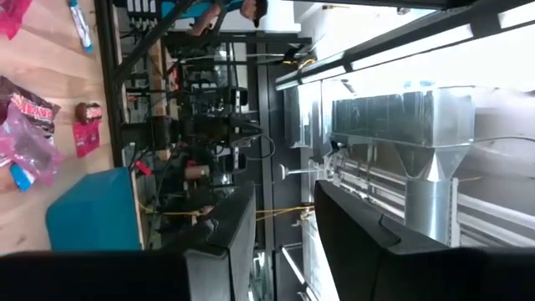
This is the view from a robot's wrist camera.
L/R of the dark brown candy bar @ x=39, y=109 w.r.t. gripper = left
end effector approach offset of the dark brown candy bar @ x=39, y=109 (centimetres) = 24.8
